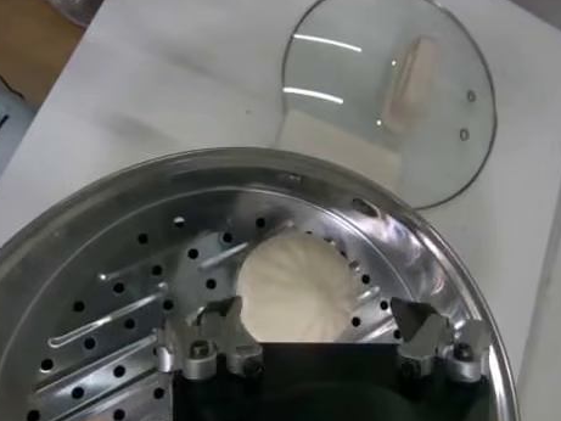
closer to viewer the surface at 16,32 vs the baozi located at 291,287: The baozi located at 291,287.
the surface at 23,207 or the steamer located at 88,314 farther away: The surface at 23,207.
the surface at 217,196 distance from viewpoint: 26.4 centimeters.
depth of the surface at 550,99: 53.1 centimeters.
